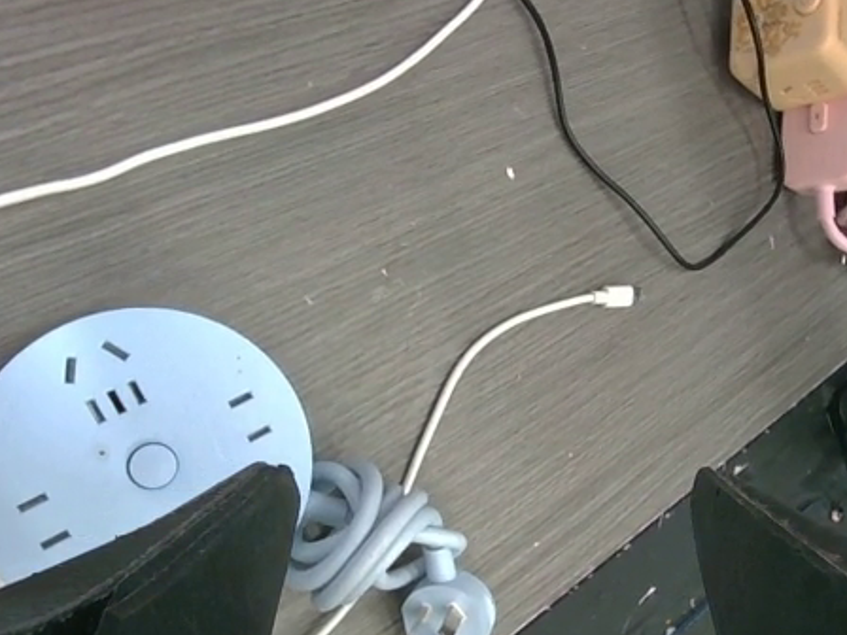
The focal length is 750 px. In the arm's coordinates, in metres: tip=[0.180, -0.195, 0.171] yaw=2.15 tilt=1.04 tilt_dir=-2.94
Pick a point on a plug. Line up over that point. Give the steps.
Plug: at (450, 615)
Spot straight below the gripper: (301, 458)
Error right in the picture ≈ 0.062 m
Error up in the picture ≈ -0.062 m
Picture right, in the arm's axes = (cos(yaw), sin(yaw)) = (cos(2.15), sin(2.15)) = (-0.547, 0.837)
Picture up, in the arm's axes = (-sin(yaw), cos(yaw)) = (-0.837, -0.547)
Move = error right × picture right + error up × picture up = 0.062 × (-0.547, 0.837) + (-0.062) × (-0.837, -0.547) = (0.018, 0.086) m
Goal = tip + move = (0.180, -0.195) + (0.018, 0.086) = (0.198, -0.109) m
Distance to move = √(0.018² + 0.086²) = 0.088 m
Lined up already (within 0.02 m)? 0.088 ≥ 0.02, so no
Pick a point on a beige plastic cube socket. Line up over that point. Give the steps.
Beige plastic cube socket: at (815, 14)
Spot straight below the gripper: (301, 458)
Error right in the picture ≈ 0.249 m
Error up in the picture ≈ 0.221 m
Picture right, in the arm's axes = (cos(yaw), sin(yaw)) = (cos(2.15), sin(2.15)) = (-0.547, 0.837)
Picture up, in the arm's axes = (-sin(yaw), cos(yaw)) = (-0.837, -0.547)
Move = error right × picture right + error up × picture up = 0.249 × (-0.547, 0.837) + 0.221 × (-0.837, -0.547) = (-0.321, 0.088) m
Goal = tip + move = (0.180, -0.195) + (-0.321, 0.088) = (-0.141, -0.107) m
Distance to move = √((-0.321)² + 0.088²) = 0.333 m
Lined up already (within 0.02 m)? 0.333 ≥ 0.02, so no
